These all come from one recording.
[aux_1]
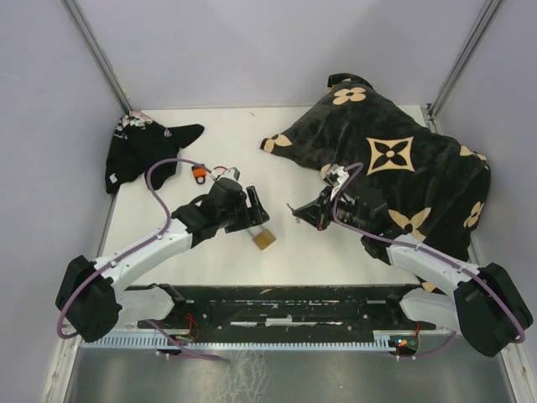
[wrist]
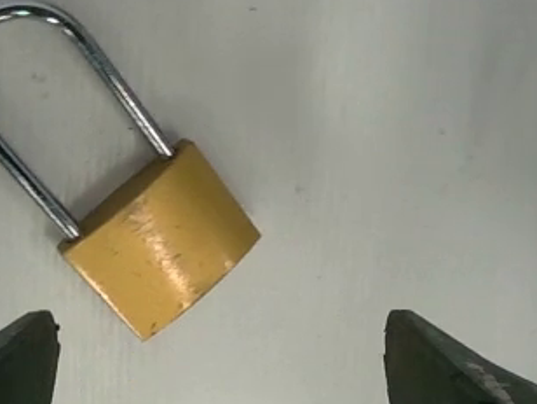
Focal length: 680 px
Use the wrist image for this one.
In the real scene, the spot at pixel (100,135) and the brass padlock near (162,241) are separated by 4.0 cm, point to point.
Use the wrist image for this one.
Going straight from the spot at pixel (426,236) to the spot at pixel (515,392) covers 20.7 cm.
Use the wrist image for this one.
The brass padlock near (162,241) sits 22.2 cm from the camera.
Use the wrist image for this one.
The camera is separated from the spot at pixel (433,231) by 30.3 cm.
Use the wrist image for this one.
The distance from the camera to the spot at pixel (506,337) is 34.6 cm.
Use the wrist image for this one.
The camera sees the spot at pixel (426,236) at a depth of 30.2 cm.
